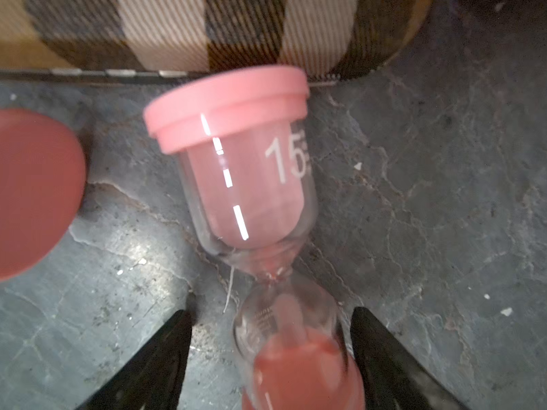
Identify the one closer to the camera: the checked pouch located at (228, 31) or the spot at pixel (523, 322).
checked pouch located at (228, 31)
Judging from the image, how far is the spot at pixel (251, 47) from the checked pouch located at (228, 31) in cm? Just the number.
0.6
How far does the spot at pixel (193, 247) lie from the point of view of this shot in cm? Just the number.
9.2
